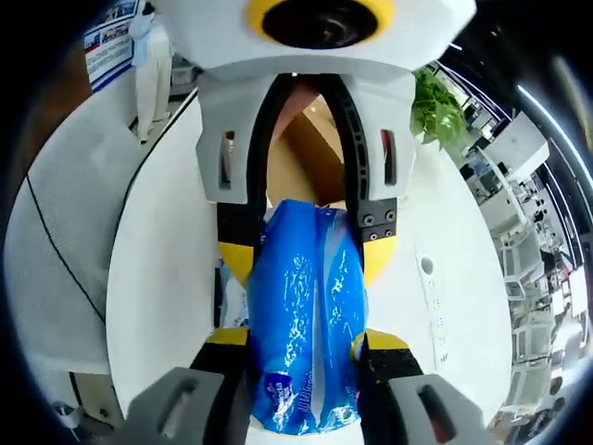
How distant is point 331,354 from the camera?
0.245 ft

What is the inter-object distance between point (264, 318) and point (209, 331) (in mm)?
183

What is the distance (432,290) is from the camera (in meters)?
0.337

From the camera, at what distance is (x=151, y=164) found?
27.7 cm

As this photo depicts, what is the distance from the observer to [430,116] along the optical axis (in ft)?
1.276

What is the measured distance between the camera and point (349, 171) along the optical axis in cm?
8.6

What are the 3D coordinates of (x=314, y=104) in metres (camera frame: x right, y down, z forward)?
(0.018, -0.319, 0.385)

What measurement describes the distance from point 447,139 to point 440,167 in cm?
29.2

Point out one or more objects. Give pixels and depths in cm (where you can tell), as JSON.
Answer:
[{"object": "cardboard box", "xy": [310, 162], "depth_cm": 34.7}, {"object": "green plant", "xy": [435, 107], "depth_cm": 34.8}, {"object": "blue pack", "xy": [306, 324], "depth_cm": 7.9}, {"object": "white mesh chair", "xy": [56, 241]}]

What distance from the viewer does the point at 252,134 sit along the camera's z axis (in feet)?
0.229

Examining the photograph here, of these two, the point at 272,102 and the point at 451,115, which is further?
the point at 451,115

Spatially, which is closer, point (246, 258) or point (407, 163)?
point (407, 163)

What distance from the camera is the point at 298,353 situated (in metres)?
0.072

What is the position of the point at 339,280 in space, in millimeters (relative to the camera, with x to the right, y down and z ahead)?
(16, 20, 91)

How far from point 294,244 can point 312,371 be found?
0.202 feet

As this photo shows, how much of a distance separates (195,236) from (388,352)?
0.275 metres

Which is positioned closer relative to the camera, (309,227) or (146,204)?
(309,227)

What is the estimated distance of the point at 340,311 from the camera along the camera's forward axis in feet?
0.278
